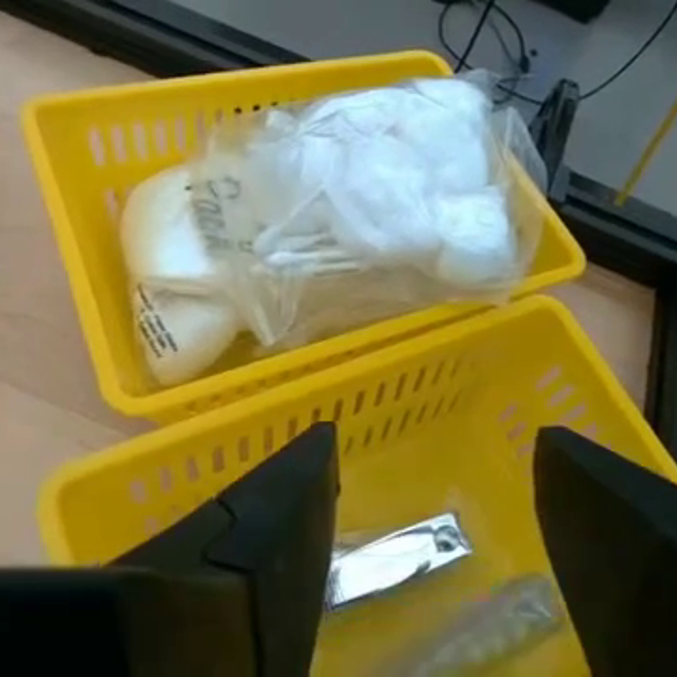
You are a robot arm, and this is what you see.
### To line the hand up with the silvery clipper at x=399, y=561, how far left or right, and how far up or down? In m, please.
0.003 metres to the left and 0.069 metres down

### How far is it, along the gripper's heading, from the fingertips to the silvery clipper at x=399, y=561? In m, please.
about 0.051 metres

